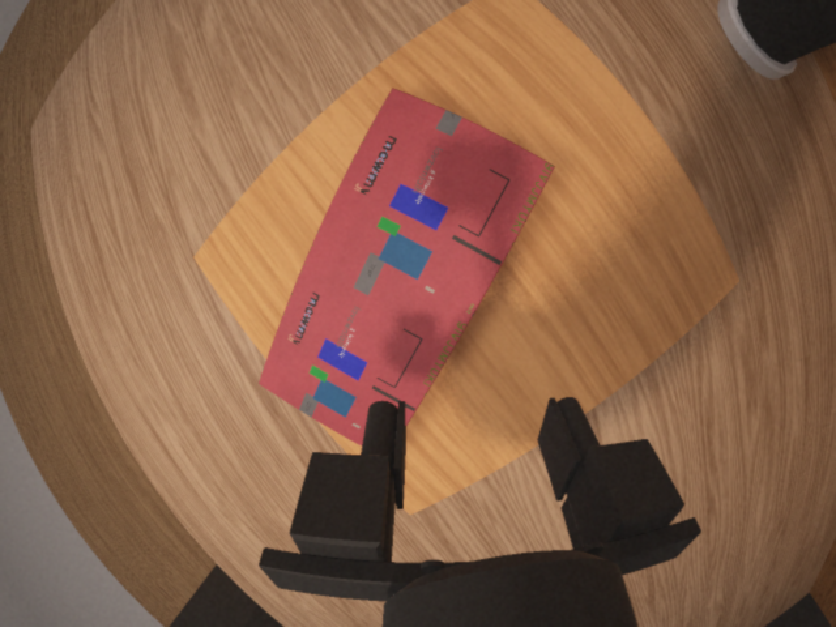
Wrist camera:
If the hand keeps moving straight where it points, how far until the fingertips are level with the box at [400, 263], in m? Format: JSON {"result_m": 0.112}
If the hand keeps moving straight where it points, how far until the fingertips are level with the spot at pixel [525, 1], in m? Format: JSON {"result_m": 0.173}
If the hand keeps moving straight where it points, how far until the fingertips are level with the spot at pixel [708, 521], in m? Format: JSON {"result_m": 0.029}
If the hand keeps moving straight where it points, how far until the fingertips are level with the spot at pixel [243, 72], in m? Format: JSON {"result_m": 0.192}
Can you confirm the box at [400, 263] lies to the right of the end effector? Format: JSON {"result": false}
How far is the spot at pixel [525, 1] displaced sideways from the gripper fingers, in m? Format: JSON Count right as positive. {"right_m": 0.056}
